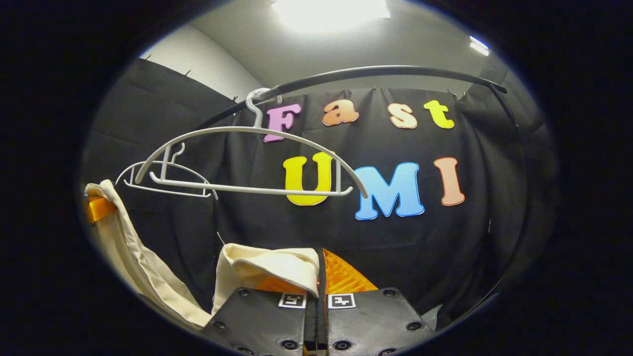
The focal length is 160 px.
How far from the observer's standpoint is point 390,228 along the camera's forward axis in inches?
25.89

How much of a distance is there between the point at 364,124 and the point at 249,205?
0.845 m

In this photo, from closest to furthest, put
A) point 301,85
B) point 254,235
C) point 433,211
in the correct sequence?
1. point 301,85
2. point 433,211
3. point 254,235

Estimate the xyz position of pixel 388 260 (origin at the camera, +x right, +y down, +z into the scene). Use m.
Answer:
(0.343, 0.428, 0.612)

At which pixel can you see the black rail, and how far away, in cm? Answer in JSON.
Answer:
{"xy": [376, 73], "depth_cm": 15.4}

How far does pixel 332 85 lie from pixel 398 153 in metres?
2.092

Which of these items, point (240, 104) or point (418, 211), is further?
point (418, 211)

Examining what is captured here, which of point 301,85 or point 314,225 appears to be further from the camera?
point 314,225

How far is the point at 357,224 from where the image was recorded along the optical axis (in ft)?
2.269

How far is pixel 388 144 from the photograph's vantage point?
30.04 inches

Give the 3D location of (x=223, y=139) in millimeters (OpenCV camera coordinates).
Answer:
(-687, -349, 977)

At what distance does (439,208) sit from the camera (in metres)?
0.612

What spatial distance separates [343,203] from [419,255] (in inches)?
20.02

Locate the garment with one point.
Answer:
(267,269)

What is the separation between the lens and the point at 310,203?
758 mm

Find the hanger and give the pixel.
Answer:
[247,163]

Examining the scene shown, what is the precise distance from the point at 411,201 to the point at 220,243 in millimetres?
1089

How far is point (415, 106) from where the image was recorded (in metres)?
0.768

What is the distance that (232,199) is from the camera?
2.842ft

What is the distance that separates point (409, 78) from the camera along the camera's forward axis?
1620 millimetres
